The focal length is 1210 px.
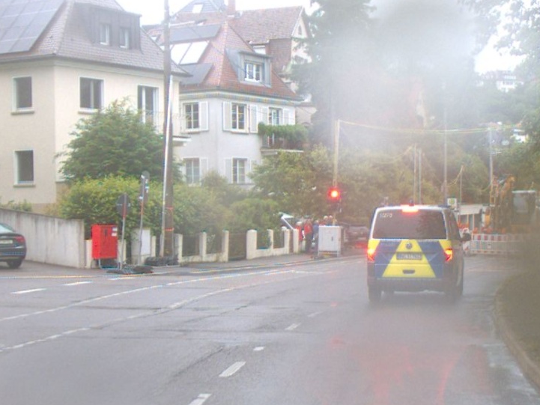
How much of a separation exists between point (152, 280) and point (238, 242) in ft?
62.2

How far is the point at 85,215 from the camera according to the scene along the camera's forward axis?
3745 cm

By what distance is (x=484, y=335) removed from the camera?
17.6m

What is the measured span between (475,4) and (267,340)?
18.0 m

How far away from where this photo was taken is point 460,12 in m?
32.9

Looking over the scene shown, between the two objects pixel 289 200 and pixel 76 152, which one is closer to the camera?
pixel 76 152

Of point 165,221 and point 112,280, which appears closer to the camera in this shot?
point 112,280

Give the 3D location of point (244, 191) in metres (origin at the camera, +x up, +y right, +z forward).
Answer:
(0.57, -1.34, 63.98)

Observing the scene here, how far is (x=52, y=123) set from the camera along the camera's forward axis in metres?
51.6

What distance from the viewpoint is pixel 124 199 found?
116 feet

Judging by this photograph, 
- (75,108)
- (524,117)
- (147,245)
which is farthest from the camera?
(75,108)

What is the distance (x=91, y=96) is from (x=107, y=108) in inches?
37.6

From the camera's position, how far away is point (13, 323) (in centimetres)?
1929

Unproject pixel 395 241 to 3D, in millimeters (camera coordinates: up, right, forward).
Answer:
(-754, 2541, 24542)

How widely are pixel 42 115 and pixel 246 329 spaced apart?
35.4 m

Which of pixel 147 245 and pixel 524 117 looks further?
pixel 147 245

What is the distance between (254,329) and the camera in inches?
720

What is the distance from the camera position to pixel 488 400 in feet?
35.4

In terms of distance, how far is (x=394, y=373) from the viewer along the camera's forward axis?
41.3 ft

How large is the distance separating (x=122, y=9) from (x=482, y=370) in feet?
151

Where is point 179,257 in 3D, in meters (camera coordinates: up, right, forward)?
(-1.83, -3.18, 42.66)

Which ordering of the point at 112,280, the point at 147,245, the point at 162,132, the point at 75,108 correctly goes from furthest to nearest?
the point at 75,108, the point at 162,132, the point at 147,245, the point at 112,280

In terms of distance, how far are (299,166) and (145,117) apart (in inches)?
402
